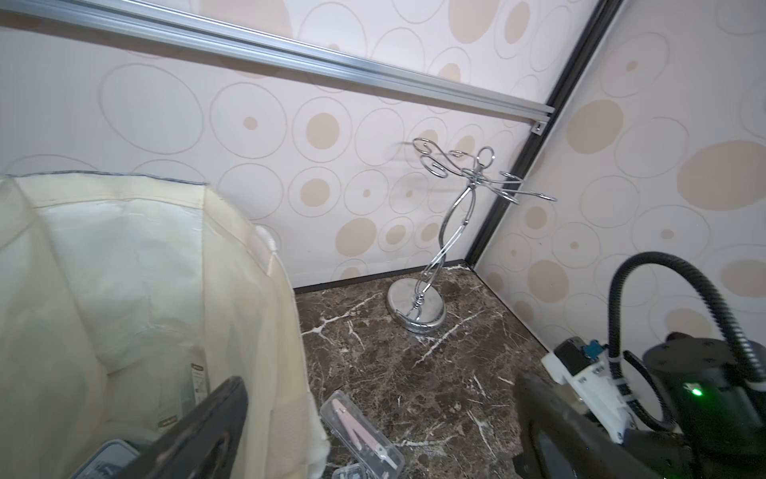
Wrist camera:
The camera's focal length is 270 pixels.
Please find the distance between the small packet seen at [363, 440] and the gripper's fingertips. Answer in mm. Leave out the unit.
373
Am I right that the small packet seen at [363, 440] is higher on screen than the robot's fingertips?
no
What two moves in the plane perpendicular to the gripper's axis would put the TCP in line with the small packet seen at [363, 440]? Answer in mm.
24 to the left, 334 down
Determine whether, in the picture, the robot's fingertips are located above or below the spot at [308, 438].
above
